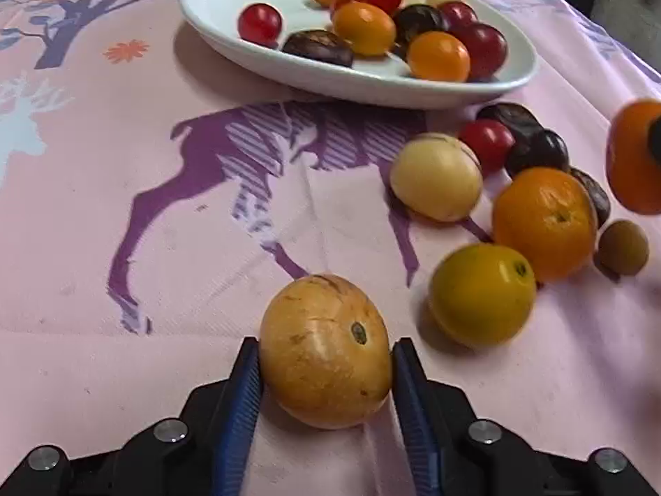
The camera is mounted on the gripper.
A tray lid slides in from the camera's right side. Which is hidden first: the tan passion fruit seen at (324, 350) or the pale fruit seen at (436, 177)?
the pale fruit
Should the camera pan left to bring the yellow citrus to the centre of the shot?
no
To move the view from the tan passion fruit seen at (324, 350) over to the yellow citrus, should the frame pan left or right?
right
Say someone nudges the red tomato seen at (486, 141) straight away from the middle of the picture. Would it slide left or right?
right
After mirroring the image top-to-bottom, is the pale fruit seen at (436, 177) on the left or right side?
right
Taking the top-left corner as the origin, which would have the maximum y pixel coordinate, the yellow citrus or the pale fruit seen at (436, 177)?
the yellow citrus
